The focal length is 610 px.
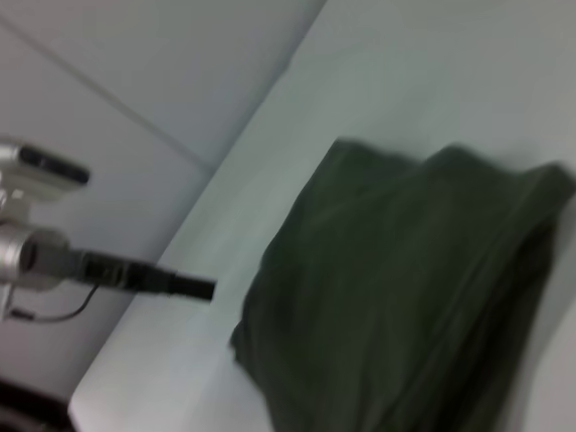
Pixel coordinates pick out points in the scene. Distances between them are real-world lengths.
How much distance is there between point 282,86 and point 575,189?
615mm

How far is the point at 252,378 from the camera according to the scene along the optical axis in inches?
19.75

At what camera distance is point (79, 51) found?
85.9 centimetres

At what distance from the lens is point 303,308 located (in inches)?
18.95

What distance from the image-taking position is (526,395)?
306 mm

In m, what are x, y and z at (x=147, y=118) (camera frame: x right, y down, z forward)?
(-0.207, -0.144, 0.905)

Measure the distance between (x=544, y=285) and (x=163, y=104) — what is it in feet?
2.285

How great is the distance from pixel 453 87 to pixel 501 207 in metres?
0.185

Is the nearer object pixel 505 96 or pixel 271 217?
pixel 505 96

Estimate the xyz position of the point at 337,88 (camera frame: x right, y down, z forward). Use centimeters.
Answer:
(6.0, -15.5, 74.1)

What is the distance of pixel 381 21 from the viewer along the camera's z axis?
757 millimetres

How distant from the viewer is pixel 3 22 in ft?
2.672

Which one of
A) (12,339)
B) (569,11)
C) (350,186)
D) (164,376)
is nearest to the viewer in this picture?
(569,11)

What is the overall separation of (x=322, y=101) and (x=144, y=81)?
0.969ft

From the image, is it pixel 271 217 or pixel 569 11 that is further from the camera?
pixel 271 217

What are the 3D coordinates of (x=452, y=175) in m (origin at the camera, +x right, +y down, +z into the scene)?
(0.121, -0.030, 0.443)

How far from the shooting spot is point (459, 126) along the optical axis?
491 mm

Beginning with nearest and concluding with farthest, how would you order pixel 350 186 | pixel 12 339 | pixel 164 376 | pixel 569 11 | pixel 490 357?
pixel 490 357
pixel 569 11
pixel 350 186
pixel 164 376
pixel 12 339

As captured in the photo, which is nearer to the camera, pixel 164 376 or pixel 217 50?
pixel 164 376

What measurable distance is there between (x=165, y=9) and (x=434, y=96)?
0.515 m

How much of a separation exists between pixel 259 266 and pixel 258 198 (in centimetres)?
17.2

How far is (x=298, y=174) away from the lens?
0.688m

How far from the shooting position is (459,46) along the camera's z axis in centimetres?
56.7
